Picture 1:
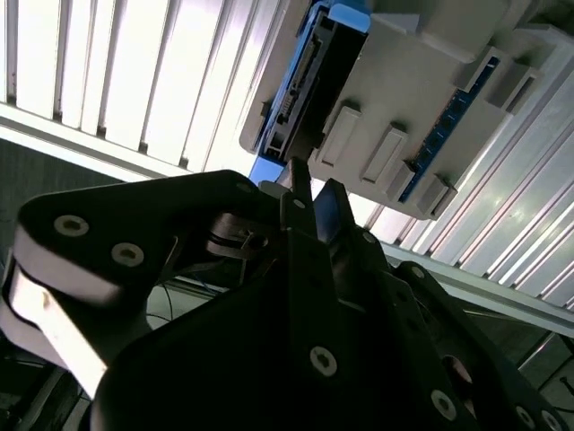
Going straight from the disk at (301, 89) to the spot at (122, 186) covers 10 centimetres.
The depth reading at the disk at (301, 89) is 16 centimetres.
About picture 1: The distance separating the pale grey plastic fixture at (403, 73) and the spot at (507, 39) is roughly 8 centimetres.
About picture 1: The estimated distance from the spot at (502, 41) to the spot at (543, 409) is 28 centimetres.
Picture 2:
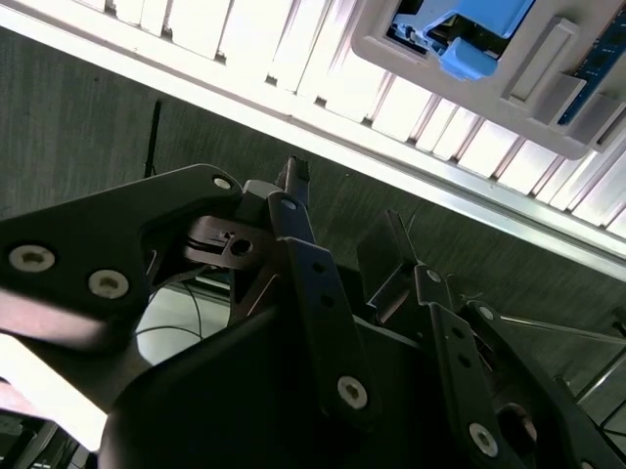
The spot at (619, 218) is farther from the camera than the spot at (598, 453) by 25 centimetres.
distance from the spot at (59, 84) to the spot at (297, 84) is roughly 102 centimetres
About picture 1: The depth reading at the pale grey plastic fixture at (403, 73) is 29 centimetres.
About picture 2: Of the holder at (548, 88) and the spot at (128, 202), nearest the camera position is the spot at (128, 202).
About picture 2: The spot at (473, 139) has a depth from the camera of 30 centimetres.
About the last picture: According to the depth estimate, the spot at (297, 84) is 29 centimetres from the camera.
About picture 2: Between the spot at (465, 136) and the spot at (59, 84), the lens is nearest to the spot at (465, 136).
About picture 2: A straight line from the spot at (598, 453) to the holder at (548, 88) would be 26 centimetres long.
